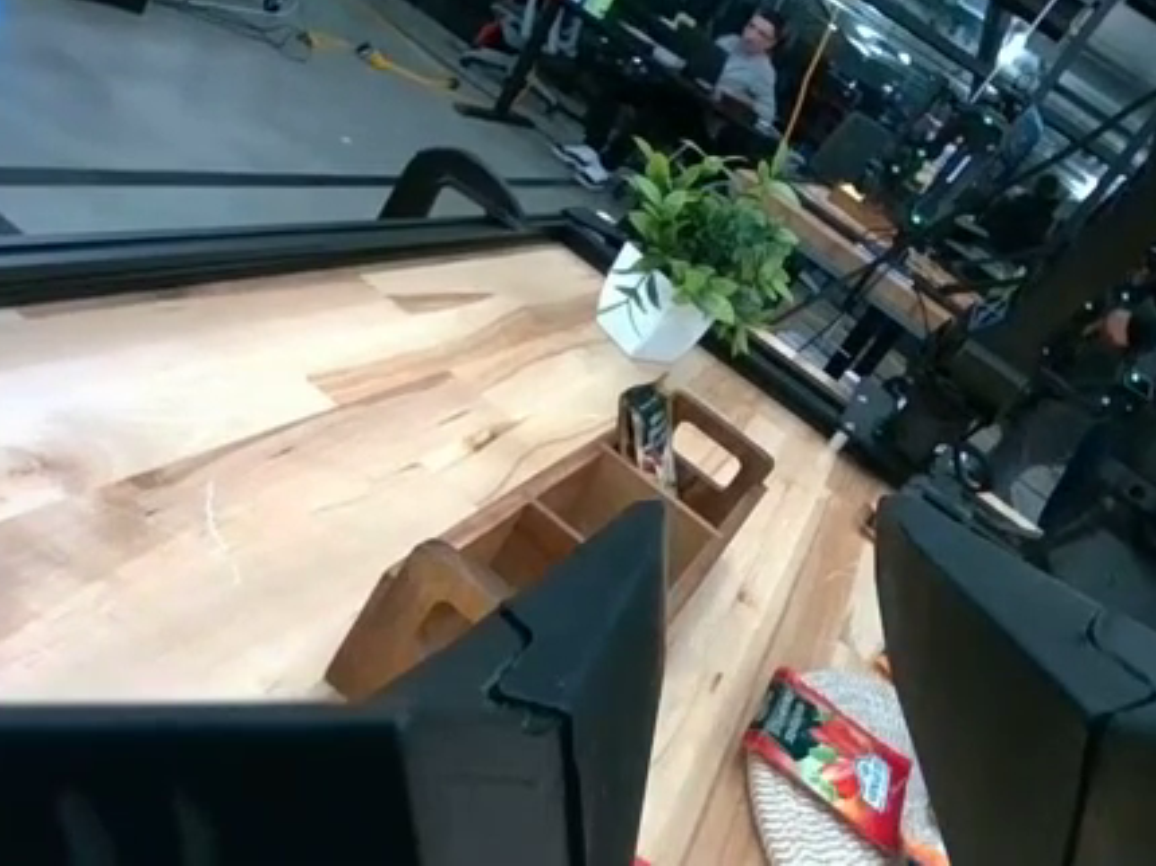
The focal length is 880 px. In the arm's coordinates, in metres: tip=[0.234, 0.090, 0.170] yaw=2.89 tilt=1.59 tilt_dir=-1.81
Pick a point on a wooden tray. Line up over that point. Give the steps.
Wooden tray: at (469, 568)
Where the gripper would land: below the picture
Gap right in the picture ≈ -0.024 m
Gap up in the picture ≈ 0.130 m
Picture right, in the arm's axes = (cos(yaw), sin(yaw)) = (cos(2.89), sin(2.89)) = (-0.969, 0.249)
Picture up, in the arm's axes = (-sin(yaw), cos(yaw)) = (-0.249, -0.969)
Move = gap right × picture right + gap up × picture up = -0.024 × (-0.969, 0.249) + 0.130 × (-0.249, -0.969) = (-0.009, -0.132) m
Goal = tip + move = (0.234, 0.090) + (-0.009, -0.132) = (0.225, -0.042) m
Length of the move = √((-0.009)² + (-0.132)²) = 0.132 m
Lined up before moving (within 0.02 m)? 0.132 ≥ 0.02, so no
